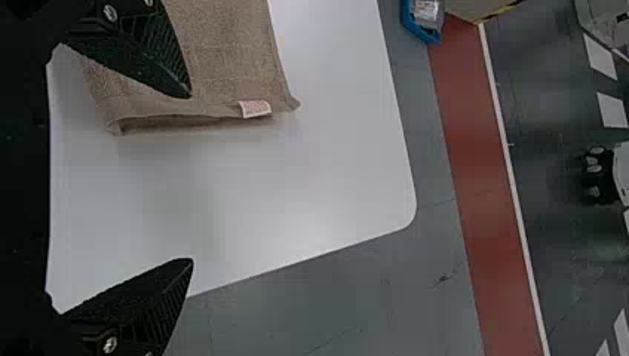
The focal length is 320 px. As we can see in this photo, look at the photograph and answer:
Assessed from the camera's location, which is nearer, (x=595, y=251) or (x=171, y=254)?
(x=171, y=254)

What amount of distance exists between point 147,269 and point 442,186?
190.1cm

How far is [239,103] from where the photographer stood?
27.8 cm

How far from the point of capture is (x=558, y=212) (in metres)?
3.08

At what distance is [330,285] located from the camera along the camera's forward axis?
1.32 m

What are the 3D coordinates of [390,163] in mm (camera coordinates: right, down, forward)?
(92, -16, 416)

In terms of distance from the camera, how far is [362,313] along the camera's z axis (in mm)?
1399

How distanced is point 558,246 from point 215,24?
11.786 ft

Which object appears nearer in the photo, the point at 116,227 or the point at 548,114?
the point at 116,227

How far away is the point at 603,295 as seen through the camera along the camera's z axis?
3475mm

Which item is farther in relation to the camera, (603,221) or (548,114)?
(603,221)

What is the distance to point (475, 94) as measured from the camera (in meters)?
2.39

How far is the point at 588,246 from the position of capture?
11.385 feet

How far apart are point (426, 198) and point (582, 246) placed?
2712 mm

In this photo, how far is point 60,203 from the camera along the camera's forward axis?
0.21 meters

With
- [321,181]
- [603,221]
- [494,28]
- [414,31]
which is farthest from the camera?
[603,221]

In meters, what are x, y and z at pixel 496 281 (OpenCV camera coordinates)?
(1.189, 0.702, 2.149)

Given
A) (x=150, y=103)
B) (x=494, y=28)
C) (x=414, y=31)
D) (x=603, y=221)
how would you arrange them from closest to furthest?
(x=150, y=103), (x=414, y=31), (x=494, y=28), (x=603, y=221)

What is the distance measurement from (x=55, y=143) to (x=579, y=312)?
4038 mm

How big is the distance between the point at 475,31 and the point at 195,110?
2893mm

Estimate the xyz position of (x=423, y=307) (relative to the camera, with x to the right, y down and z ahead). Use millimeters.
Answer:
(535, 673, 1645)

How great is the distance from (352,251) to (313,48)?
1.16 metres

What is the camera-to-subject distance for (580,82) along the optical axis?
443.0cm
